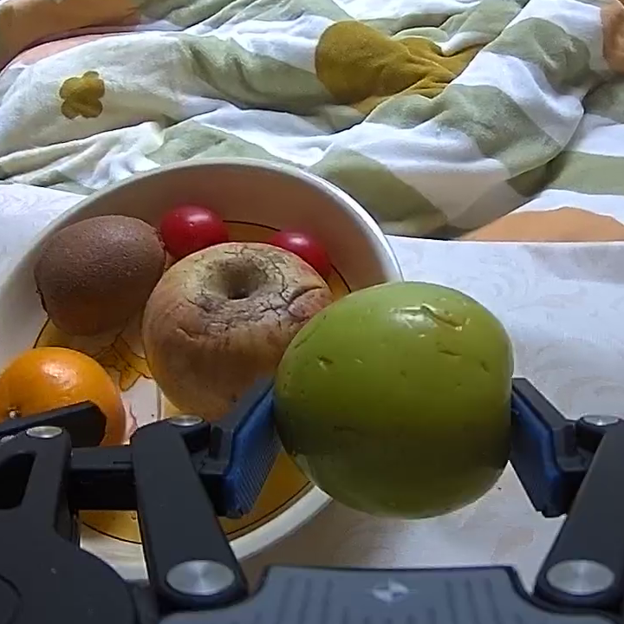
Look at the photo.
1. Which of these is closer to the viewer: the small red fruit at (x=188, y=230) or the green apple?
green apple
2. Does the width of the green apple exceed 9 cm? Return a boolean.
False
